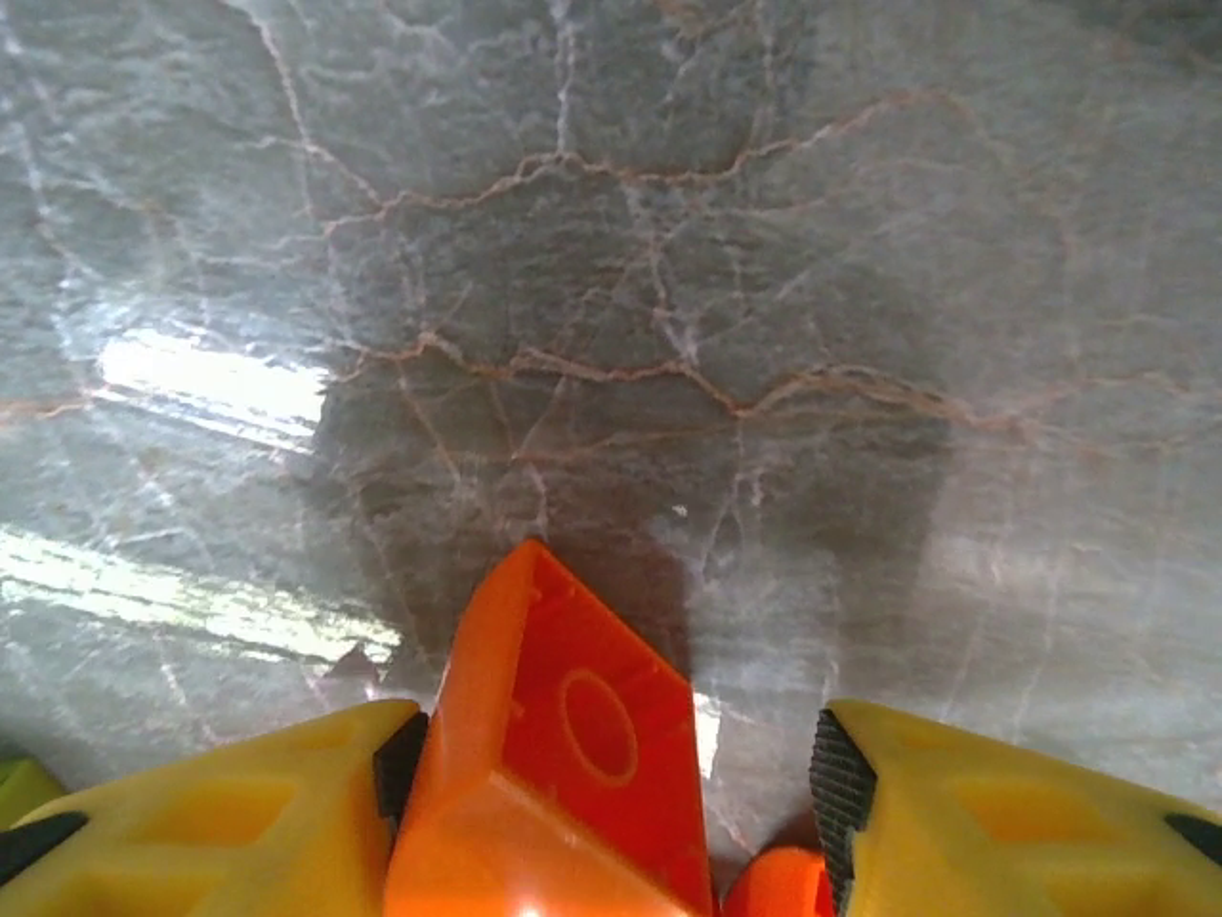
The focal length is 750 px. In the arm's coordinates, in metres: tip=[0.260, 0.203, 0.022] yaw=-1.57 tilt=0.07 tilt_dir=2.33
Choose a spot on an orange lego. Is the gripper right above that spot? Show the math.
Orange lego: at (554, 803)
Where the gripper would land: (624, 691)
Gap right in the picture: about -0.005 m
Gap up in the picture: about 0.019 m, ignoring height (the point only appears below the landing spot because of the viewpoint)
Picture right, in the arm's axes = (cos(yaw), sin(yaw)) = (cos(-1.57), sin(-1.57)) = (0.001, -1.000)
Picture up, in the arm's axes = (-sin(yaw), cos(yaw)) = (1.000, 0.001)
Move = gap right * picture right + gap up * picture up = -0.005 * (0.001, -1.000) + 0.019 * (1.000, 0.001) = (0.019, 0.005) m
Goal = tip + move = (0.260, 0.203) + (0.019, 0.005) = (0.279, 0.208) m
Length of the move = sqrt(0.019^2 + 0.005^2) = 0.01965 m
Lined up (within 0.02 m)? 0.01965 < 0.02, so yes
